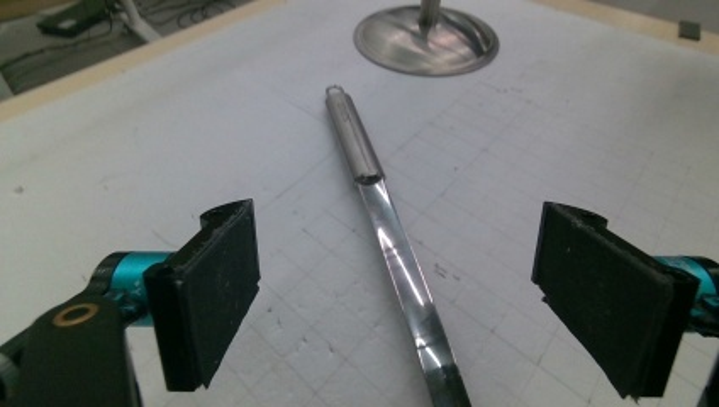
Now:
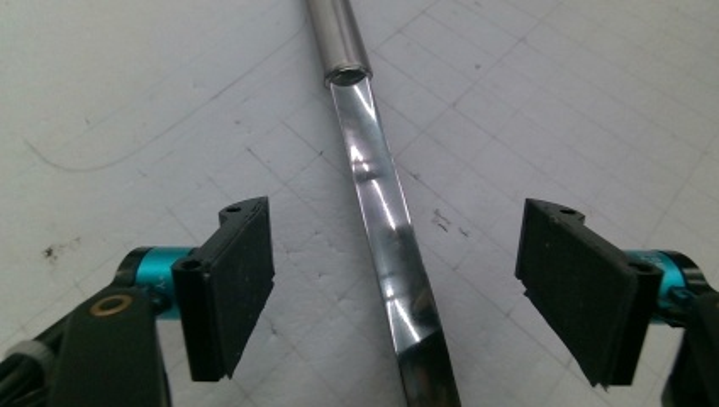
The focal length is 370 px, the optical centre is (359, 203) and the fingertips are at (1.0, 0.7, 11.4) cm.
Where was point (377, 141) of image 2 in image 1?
[393, 219]
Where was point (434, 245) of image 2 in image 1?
[437, 287]
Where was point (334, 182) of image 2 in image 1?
[364, 248]
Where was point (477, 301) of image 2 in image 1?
[470, 323]
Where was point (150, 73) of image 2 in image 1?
[232, 183]
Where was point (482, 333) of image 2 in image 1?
[483, 359]
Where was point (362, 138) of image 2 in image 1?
[382, 218]
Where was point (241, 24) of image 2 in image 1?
[292, 148]
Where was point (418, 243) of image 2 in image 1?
[427, 288]
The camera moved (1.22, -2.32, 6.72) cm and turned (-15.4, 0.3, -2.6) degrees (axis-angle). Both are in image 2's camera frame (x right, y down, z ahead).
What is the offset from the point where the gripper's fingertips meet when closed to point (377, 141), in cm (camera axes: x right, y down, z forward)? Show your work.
Match in image 1: (393, 219)
Lens distortion: small
Without the rotation = (393, 219) rotated by (15.4, -0.3, 2.6) degrees = (393, 120)
Shift in y = 120 - 141 = -21 px
Pixels from centre = 120 - 203 = -83 px
Depth = (focal length * move down - pixels from centre * move ahead) / shift = (370 * (-2.32) - (-83) * 6.72) / (-21) = (-858.4 - (-557.76)) / (-21) = -300.64 / (-21) = 14.3 cm
Right of the camera = (x - centre x) * depth / focal length = (377 - 359) * 14.3 / 370 = 0.7 cm
Down from the camera = (y - centre y) * depth / focal length = (141 - 203) * 14.3 / 370 = -2.4 cm
Offset = (right, down, depth) - fingertips = (0.7, -2.4, 14.3) - (1.0, 0.7, 11.4) = (-0.3, -3.1, 2.9) cm
If I closed now, would that point be between the fingertips? no
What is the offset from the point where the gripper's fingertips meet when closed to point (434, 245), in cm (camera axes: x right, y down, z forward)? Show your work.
Match in image 1: (437, 287)
Lens distortion: small
Without the rotation = (437, 287) rotated by (15.4, -0.3, 2.6) degrees = (431, 189)
Shift in y = 189 - 245 = -56 px
Pixels from centre = 189 - 203 = -14 px
Depth = (focal length * move down - pixels from centre * move ahead) / shift = (370 * (-2.32) - (-14) * 6.72) / (-56) = (-858.4 - (-94.08)) / (-56) = -764.32 / (-56) = 13.6 cm
Right of the camera = (x - centre x) * depth / focal length = (434 - 359) * 13.6 / 370 = 2.8 cm
Down from the camera = (y - centre y) * depth / focal length = (245 - 203) * 13.6 / 370 = 1.5 cm
Offset = (right, down, depth) - fingertips = (2.8, 1.5, 13.6) - (1.0, 0.7, 11.4) = (1.8, 0.8, 2.2) cm
If I closed now, would that point be between the fingertips? no
